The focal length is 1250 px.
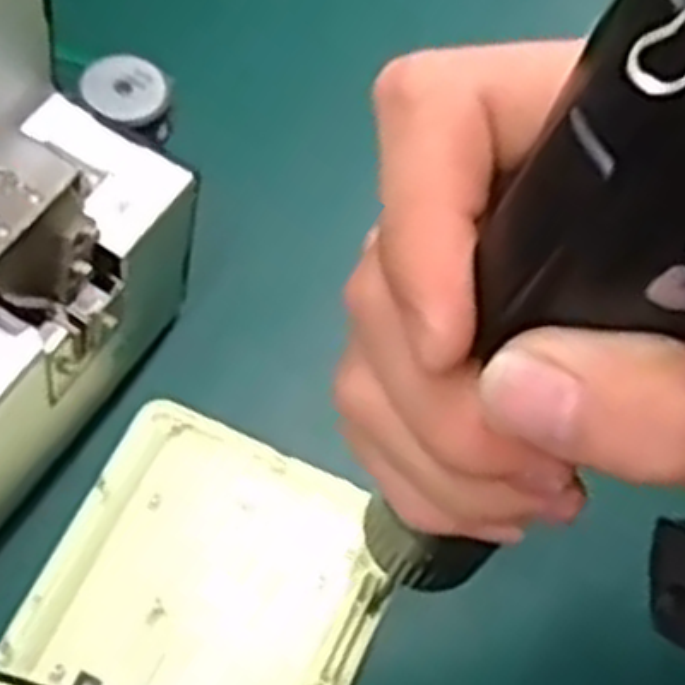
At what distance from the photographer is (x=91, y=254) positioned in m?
0.36

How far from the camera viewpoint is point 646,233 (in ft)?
0.68

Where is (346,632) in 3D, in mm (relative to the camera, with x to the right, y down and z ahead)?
(1, 88, 379)

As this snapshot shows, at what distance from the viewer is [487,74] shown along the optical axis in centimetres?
20.7

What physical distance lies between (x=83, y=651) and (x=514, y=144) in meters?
0.22

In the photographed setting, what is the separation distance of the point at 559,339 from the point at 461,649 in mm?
259

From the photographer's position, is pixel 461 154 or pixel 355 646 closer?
pixel 461 154

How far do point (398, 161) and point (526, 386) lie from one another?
4.2 cm

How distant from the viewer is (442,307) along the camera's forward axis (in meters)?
0.21

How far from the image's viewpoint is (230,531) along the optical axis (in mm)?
384

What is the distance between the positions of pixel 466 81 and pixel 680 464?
2.75 inches

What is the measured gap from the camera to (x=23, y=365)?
33.7cm

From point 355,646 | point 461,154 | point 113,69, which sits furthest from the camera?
point 113,69

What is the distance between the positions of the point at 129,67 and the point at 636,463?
319 mm

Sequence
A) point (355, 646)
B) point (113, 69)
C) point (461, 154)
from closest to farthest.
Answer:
point (461, 154)
point (355, 646)
point (113, 69)

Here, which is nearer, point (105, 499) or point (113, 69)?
point (105, 499)

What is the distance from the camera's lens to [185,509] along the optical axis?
385 millimetres

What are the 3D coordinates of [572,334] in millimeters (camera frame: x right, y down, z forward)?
(37, -1, 206)

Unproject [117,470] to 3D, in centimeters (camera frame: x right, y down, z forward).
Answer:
(-7.3, 4.1, 39.8)

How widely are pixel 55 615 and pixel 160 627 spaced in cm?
3.2

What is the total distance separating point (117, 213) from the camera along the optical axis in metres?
0.37

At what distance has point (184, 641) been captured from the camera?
0.37 metres
